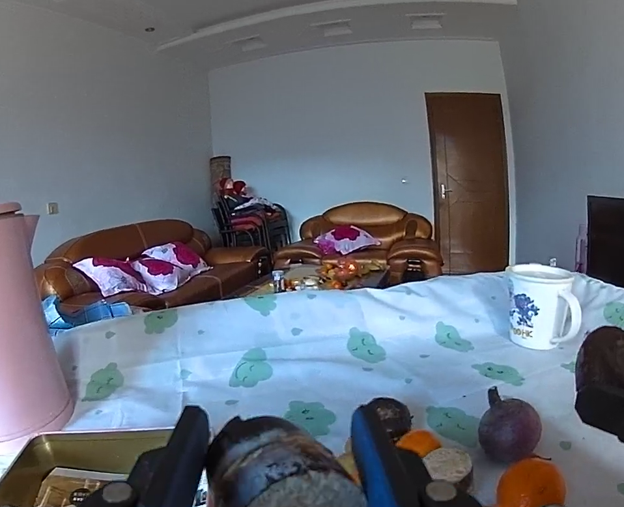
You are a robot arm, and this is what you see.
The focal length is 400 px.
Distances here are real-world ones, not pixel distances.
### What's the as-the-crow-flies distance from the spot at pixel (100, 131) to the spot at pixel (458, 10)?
~352 cm

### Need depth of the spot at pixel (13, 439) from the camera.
~26 cm

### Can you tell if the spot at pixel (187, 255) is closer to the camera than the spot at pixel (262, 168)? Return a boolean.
true

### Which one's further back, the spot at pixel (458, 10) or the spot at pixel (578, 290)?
the spot at pixel (458, 10)

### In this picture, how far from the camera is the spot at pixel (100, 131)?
~297 cm

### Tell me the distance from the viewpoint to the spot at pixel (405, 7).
~327 cm

